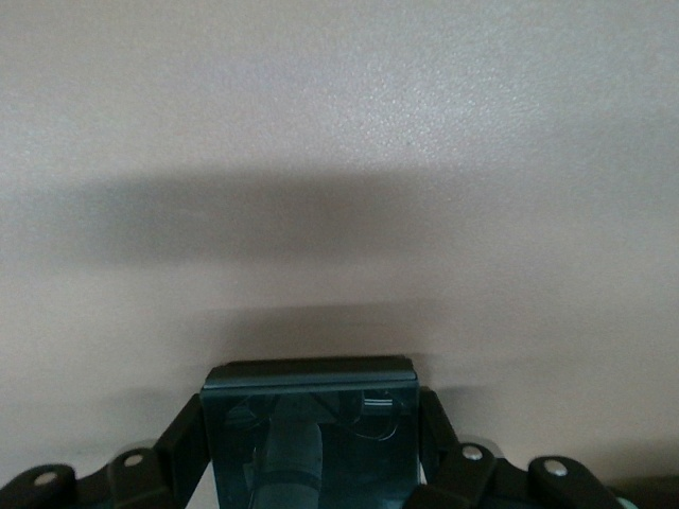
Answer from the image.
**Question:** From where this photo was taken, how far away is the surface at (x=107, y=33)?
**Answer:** The depth is 12.2cm.

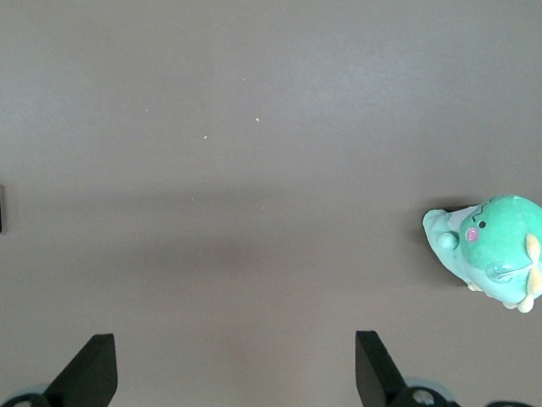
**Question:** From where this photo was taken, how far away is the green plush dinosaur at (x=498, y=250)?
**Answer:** The depth is 45.2cm.

